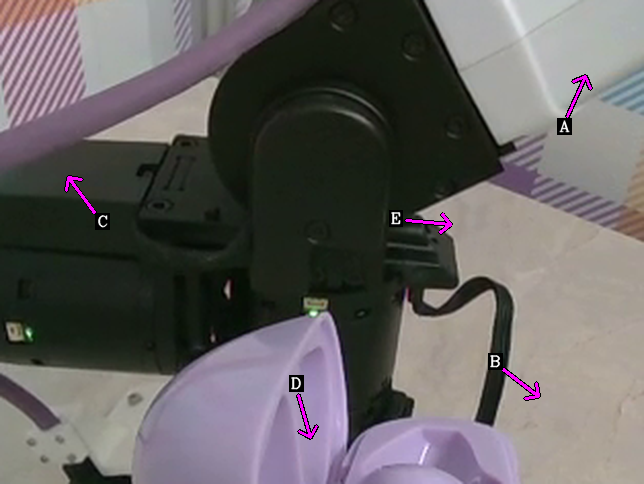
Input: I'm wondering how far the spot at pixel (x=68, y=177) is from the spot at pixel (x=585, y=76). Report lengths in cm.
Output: 14.4
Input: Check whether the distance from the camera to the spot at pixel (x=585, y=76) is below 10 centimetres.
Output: nope
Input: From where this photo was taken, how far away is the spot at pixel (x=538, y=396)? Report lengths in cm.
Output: 49.1
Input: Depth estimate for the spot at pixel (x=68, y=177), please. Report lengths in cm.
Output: 23.9
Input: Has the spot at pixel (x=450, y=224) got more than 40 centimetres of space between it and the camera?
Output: yep
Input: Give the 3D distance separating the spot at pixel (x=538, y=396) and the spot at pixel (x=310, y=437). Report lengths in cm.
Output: 43.5
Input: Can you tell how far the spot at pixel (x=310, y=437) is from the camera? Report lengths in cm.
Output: 8.5
